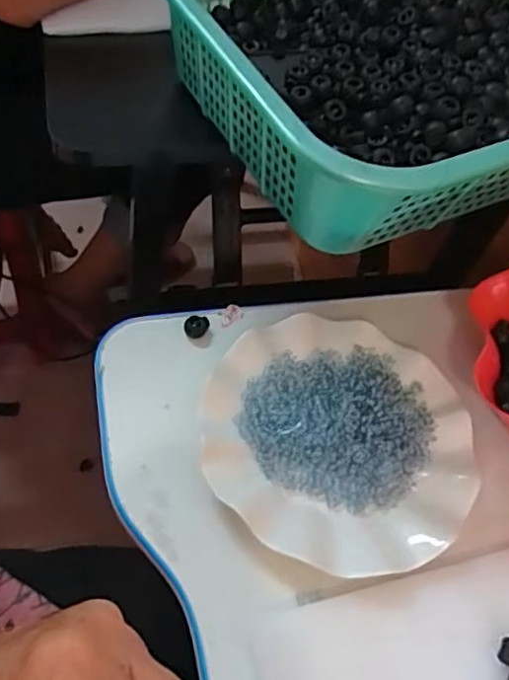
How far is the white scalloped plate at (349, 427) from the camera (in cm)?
42.6
